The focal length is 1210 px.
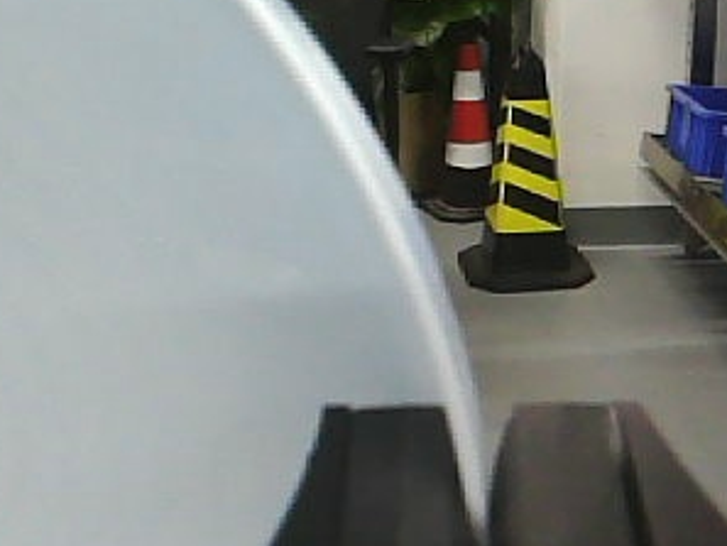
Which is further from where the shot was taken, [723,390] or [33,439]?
[723,390]

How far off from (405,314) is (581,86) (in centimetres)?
313.5

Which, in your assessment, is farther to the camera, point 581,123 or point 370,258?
point 581,123

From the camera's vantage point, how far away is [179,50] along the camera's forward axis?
0.128m

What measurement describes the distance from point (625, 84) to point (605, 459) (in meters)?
3.158

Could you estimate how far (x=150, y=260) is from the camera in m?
0.141

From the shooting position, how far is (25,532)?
6.03 inches

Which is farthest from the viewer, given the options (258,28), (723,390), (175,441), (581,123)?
(581,123)

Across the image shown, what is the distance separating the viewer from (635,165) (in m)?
3.216

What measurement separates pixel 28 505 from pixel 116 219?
37 millimetres

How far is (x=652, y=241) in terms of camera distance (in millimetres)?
3276

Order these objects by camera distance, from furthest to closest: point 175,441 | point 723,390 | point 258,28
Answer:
1. point 723,390
2. point 175,441
3. point 258,28

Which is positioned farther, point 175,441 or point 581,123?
point 581,123

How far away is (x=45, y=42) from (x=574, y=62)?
10.182 feet

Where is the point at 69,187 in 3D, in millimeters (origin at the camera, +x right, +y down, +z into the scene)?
(-33, -10, 141)

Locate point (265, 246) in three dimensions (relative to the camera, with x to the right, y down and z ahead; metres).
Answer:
(-0.010, -0.003, 0.132)

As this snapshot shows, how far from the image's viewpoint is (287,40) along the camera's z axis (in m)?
0.119

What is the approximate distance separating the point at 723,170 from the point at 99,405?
2676 millimetres

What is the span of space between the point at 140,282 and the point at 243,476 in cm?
2.5

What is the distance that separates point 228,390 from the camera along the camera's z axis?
0.141m

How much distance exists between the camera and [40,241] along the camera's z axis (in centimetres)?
14.5

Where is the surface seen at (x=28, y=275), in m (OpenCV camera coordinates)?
(-0.039, 0.000, 0.146)

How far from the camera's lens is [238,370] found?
0.140 metres
